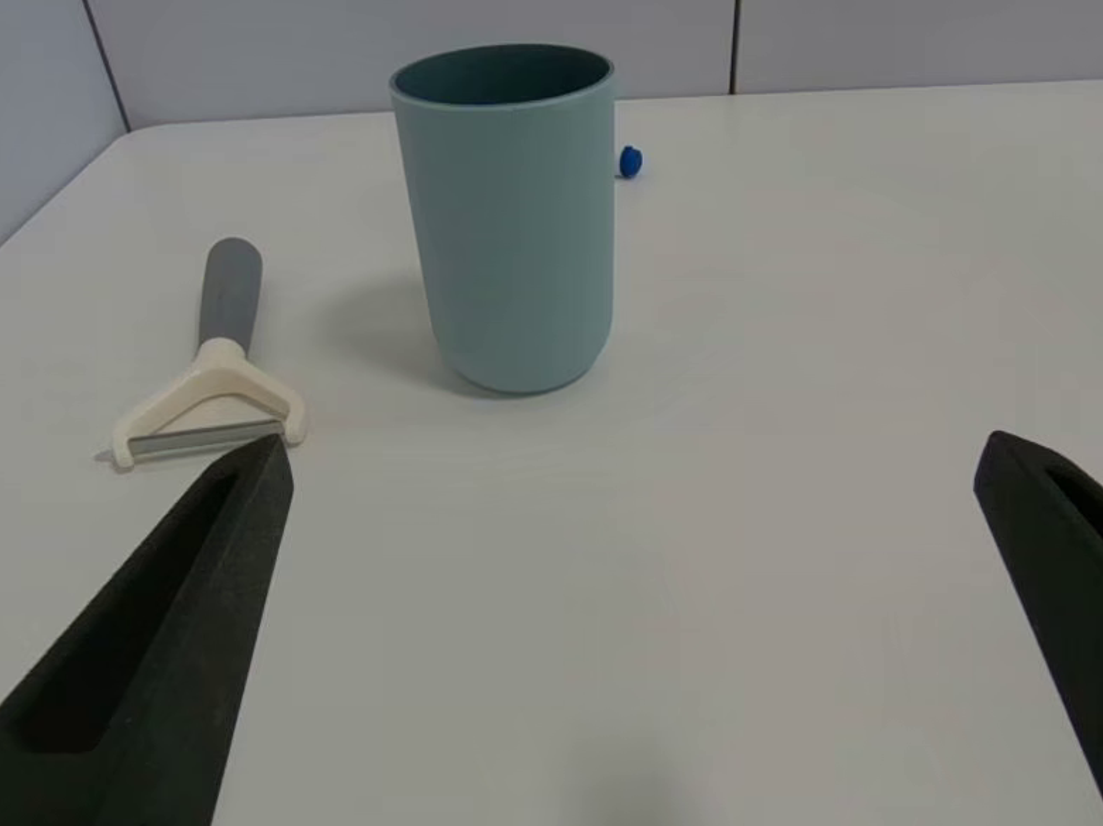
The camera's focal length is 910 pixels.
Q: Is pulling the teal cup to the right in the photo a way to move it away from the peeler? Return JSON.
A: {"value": "yes"}
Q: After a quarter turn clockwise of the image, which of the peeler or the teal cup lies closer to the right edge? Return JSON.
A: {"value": "the teal cup"}
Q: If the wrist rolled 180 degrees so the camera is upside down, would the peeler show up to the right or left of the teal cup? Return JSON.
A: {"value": "right"}
